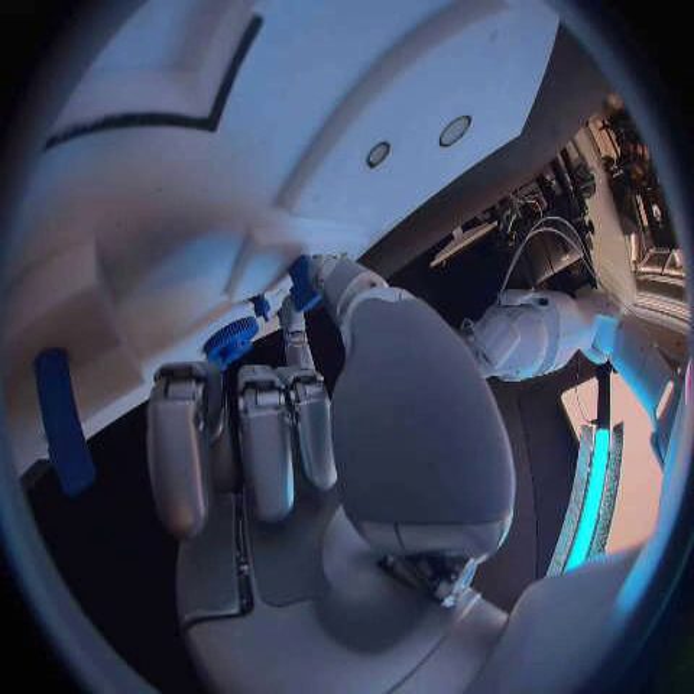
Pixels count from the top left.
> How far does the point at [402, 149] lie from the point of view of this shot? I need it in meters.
Maybe 0.072 meters.
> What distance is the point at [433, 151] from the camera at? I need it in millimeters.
Depth: 81 millimeters.
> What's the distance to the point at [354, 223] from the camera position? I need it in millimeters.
The point at [354, 223] sits about 127 millimeters away.
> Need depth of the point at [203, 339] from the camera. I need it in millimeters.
Close to 146 millimeters.
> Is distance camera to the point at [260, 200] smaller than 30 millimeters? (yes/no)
no
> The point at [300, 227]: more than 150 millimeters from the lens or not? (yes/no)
no
